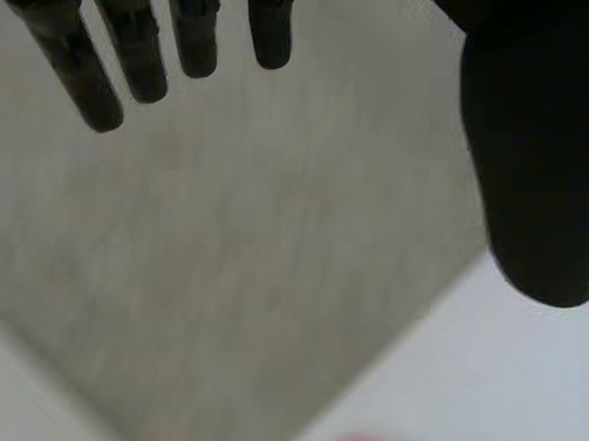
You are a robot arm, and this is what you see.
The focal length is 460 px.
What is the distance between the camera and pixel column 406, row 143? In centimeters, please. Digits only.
63.4

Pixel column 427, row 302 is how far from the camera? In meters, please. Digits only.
0.631

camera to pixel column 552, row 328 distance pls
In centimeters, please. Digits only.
41.9

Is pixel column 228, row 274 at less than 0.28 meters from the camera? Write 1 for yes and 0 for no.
0

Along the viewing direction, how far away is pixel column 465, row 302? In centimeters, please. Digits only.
56.1

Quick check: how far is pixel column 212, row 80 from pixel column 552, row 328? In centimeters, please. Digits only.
46.7

